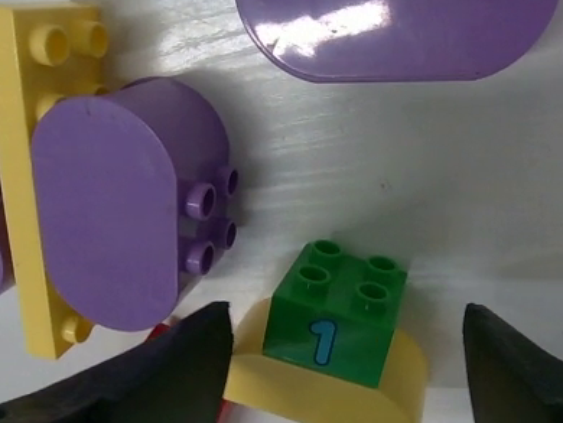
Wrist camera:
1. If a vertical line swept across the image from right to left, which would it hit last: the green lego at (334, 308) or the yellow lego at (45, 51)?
The yellow lego
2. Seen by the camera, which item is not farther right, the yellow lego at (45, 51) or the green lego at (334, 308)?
The yellow lego
